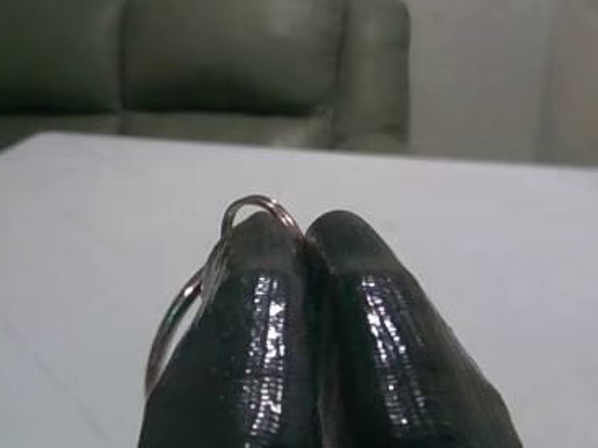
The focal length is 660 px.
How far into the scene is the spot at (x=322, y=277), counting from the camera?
3.2 inches

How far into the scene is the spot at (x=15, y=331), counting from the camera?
15.8 inches

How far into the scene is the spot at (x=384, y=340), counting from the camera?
2.7 inches

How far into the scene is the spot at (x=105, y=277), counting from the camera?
18.7 inches

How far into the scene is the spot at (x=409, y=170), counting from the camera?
33.9 inches

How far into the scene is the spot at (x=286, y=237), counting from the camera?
3.5 inches

